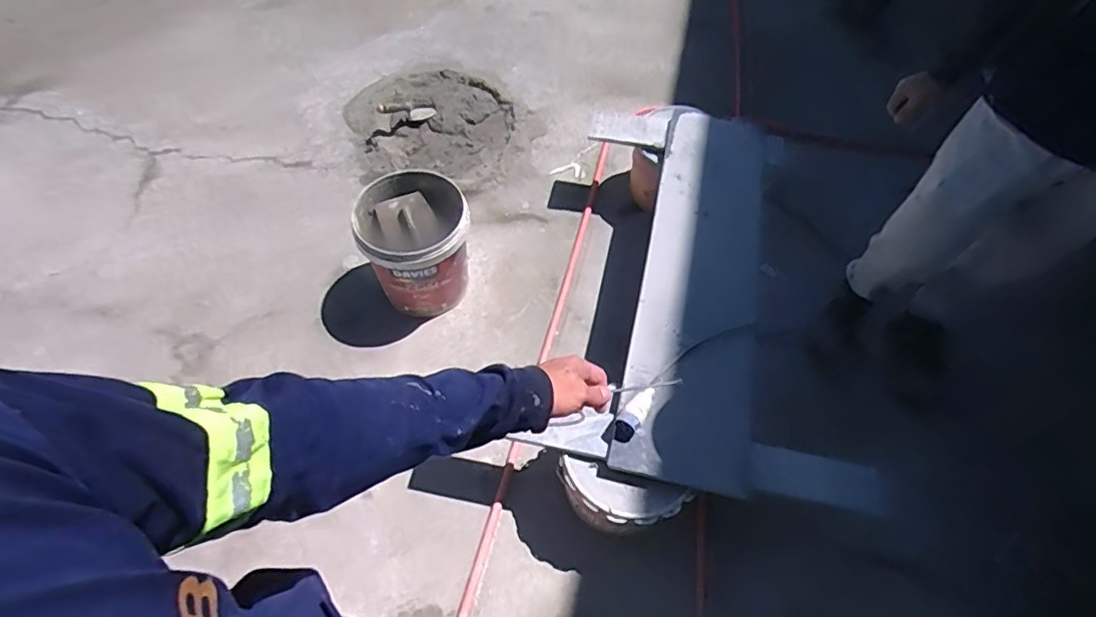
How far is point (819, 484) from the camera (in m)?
1.254
